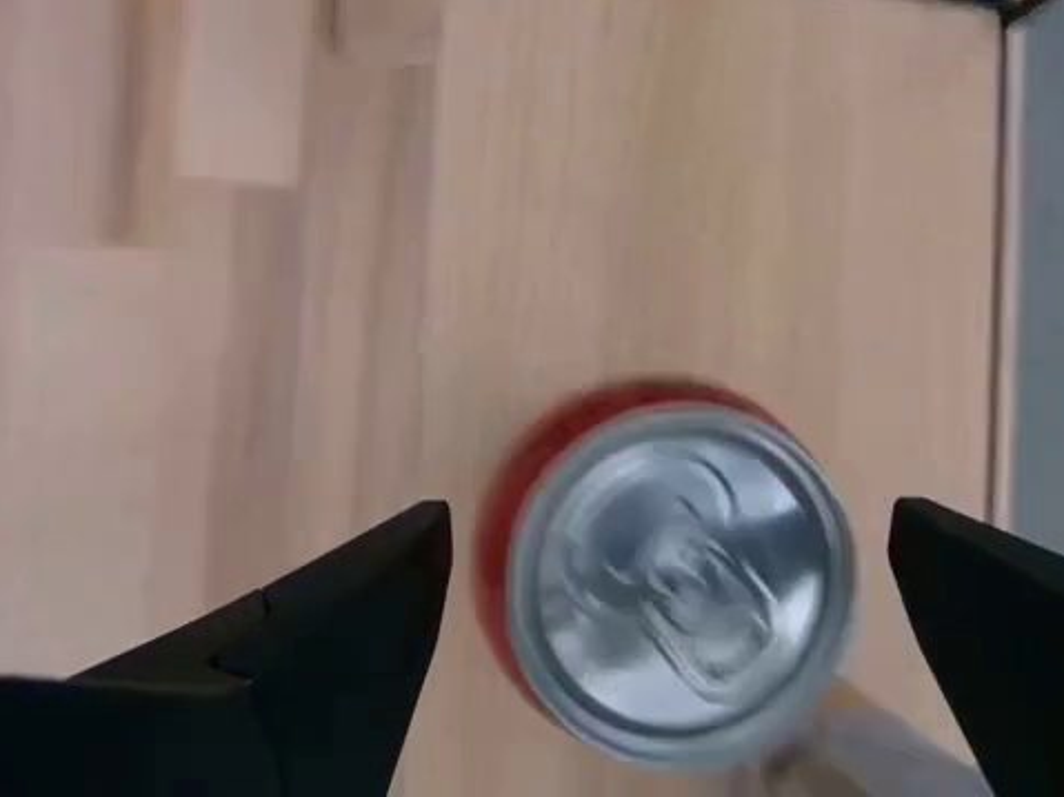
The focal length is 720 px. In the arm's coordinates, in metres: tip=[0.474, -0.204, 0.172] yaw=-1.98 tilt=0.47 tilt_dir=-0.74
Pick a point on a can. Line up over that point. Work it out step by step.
Can: at (645, 496)
Where the gripper would land: (602, 496)
Offset right in the picture: about 0.011 m
Offset up in the picture: about -0.001 m
Picture right, in the arm's axes = (cos(yaw), sin(yaw)) = (cos(-1.98), sin(-1.98)) = (-0.398, -0.917)
Picture up, in the arm's axes = (-sin(yaw), cos(yaw)) = (0.917, -0.398)
Move = offset right * picture right + offset up * picture up = 0.011 * (-0.398, -0.917) + (-0.001) * (0.917, -0.398) = (-0.005, -0.010) m
New position = tip + move = (0.474, -0.204) + (-0.005, -0.010) = (0.469, -0.214) m
Distance to move = sqrt((-0.005)^2 + (-0.010)^2) = 0.011 m
Lined up before moving (within 0.02 m)? 0.011 < 0.02, so yes
